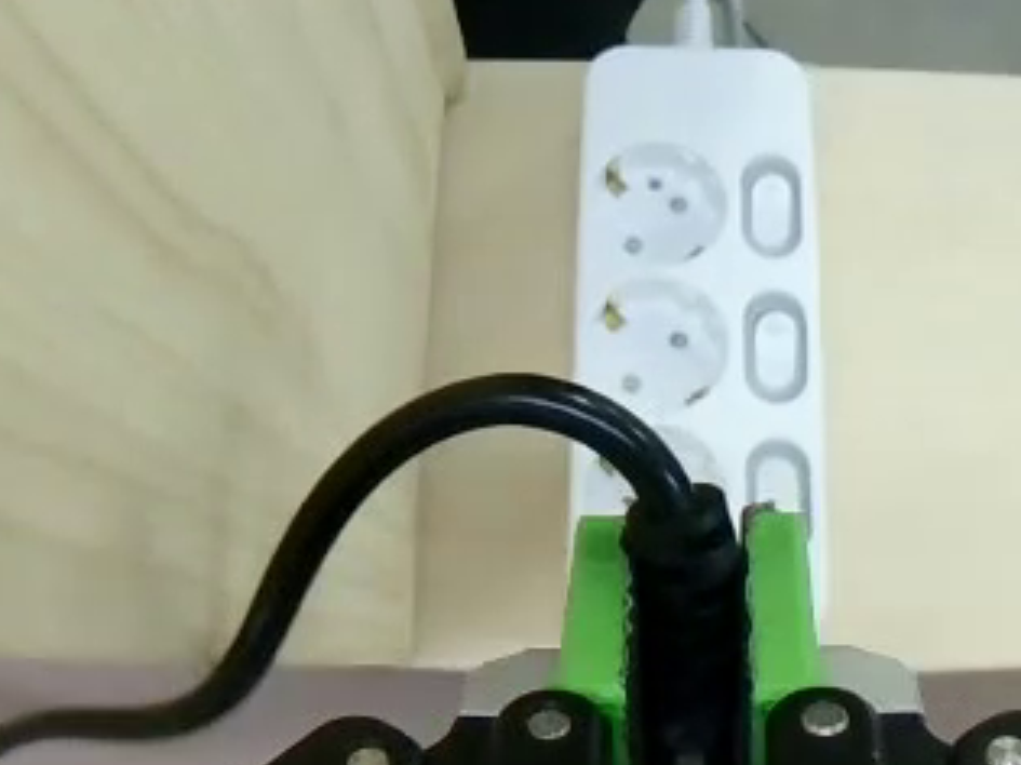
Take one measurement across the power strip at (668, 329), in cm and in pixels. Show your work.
Real span ≈ 6.8 cm
Endpoints: (573, 333), (816, 325)
Span in pixels = √((816 - 573)² + (333 - 325)²) = 243 px
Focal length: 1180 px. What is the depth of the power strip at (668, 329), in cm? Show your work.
Depth = focal length × real span / span in pixels = 1180 × 6.8 / 243 = 33.0 cm
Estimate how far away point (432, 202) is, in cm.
36.6
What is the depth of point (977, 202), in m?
0.388
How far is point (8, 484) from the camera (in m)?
0.105
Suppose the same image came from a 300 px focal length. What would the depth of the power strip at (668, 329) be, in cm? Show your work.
Depth = focal length × real span / span in pixels = 300 × 6.8 / 243 = 8.4 cm
